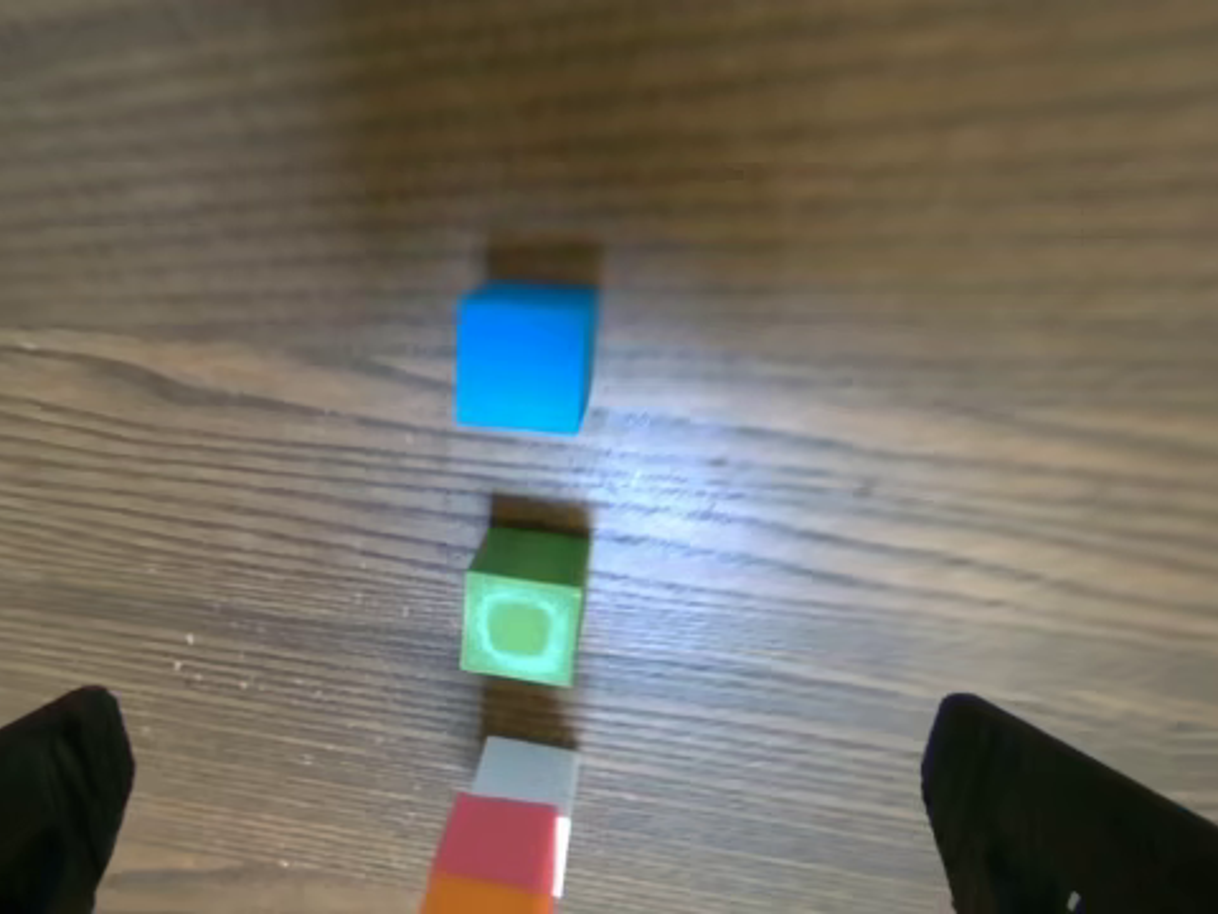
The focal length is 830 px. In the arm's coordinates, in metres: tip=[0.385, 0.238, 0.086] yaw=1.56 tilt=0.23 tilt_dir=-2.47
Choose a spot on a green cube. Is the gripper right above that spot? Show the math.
Green cube: pixel (523, 580)
Spot straight below the gripper: (598, 456)
Offset right in the image ≈ -0.014 m
Offset up in the image ≈ -0.022 m
Image right, in the arm's axes = (cos(yaw), sin(yaw)) = (cos(1.56), sin(1.56)) = (0.011, 1.000)
Image up, in the arm's axes = (-sin(yaw), cos(yaw)) = (-1.000, 0.011)
Move = offset right × image right + offset up × image up = -0.014 × (0.011, 1.000) + (-0.022) × (-1.000, 0.011) = (0.022, -0.014) m
New position = tip + move = (0.385, 0.238) + (0.022, -0.014) = (0.407, 0.224) m
Distance to move = √(0.022² + (-0.014)²) = 0.026 m
Lined up (within 0.02 m)? 0.026 ≥ 0.02, so no
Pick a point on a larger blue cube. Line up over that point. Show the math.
Larger blue cube: pixel (523, 369)
Spot straight below the gripper: (598, 456)
Offset right in the image ≈ -0.014 m
Offset up in the image ≈ 0.026 m
Image right, in the arm's axes = (cos(yaw), sin(yaw)) = (cos(1.56), sin(1.56)) = (0.011, 1.000)
Image up, in the arm's axes = (-sin(yaw), cos(yaw)) = (-1.000, 0.011)
Move = offset right × image right + offset up × image up = -0.014 × (0.011, 1.000) + 0.026 × (-1.000, 0.011) = (-0.026, -0.014) m
New position = tip + move = (0.385, 0.238) + (-0.026, -0.014) = (0.359, 0.224) m
Distance to move = √((-0.026)² + (-0.014)²) = 0.030 m
Already lined up (within 0.02 m)? 0.030 ≥ 0.02, so no
